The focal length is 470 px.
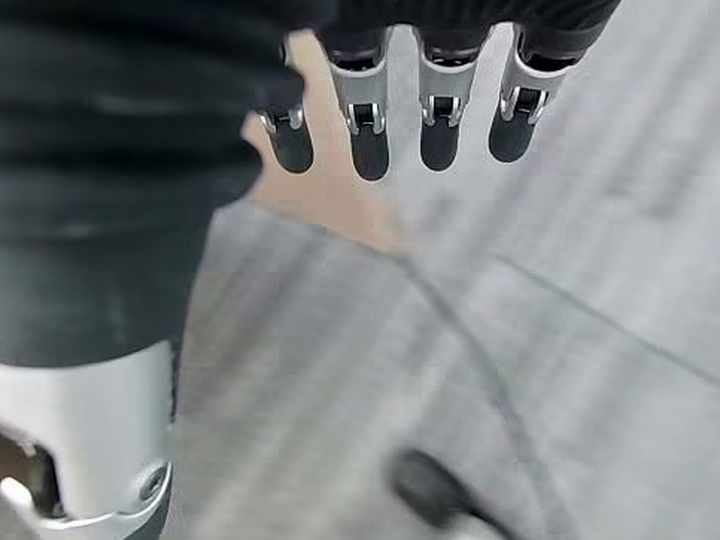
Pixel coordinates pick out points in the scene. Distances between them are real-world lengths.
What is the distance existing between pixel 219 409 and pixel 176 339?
60.5 cm

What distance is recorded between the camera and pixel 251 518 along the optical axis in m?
0.601

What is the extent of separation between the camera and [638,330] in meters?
0.630

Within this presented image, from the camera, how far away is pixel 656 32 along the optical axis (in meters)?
0.699

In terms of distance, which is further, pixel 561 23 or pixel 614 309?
pixel 614 309

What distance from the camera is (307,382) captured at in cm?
63.4

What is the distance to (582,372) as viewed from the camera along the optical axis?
62.4 cm

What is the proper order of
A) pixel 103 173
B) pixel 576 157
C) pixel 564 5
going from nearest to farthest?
pixel 103 173, pixel 564 5, pixel 576 157

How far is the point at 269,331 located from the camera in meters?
0.649

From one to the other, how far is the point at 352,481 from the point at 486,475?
0.172 m

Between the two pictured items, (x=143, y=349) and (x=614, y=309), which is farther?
(x=614, y=309)

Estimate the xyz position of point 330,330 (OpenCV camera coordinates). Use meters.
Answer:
(-0.042, 0.083, 0.646)

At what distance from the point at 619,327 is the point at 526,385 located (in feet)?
0.482

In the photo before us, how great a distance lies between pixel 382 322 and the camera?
0.646 meters

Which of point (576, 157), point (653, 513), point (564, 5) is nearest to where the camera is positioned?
point (564, 5)

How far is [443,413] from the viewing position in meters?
0.620

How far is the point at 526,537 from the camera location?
0.585 metres

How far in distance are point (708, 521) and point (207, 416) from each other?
645mm

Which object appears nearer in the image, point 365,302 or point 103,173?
point 103,173

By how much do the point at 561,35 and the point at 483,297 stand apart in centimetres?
56.8

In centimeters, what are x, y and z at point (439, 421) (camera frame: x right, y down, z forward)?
(10.3, 19.9, 61.9)

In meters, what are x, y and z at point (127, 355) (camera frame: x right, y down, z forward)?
(-0.031, 0.012, 0.063)

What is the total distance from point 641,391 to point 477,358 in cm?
21.0
